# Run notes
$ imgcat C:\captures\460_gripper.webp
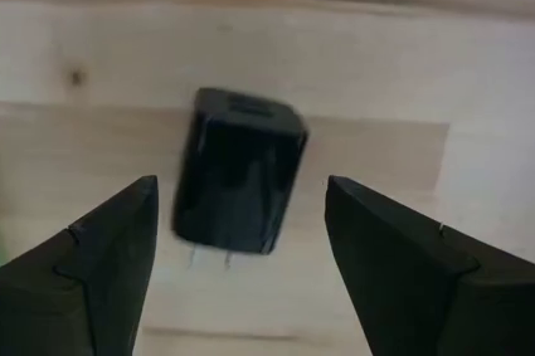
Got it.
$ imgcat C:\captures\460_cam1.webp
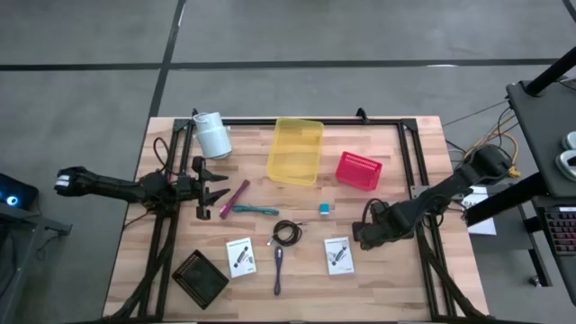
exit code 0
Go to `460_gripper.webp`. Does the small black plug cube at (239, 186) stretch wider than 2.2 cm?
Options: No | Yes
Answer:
Yes
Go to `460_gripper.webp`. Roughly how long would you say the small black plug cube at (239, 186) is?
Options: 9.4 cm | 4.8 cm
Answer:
4.8 cm
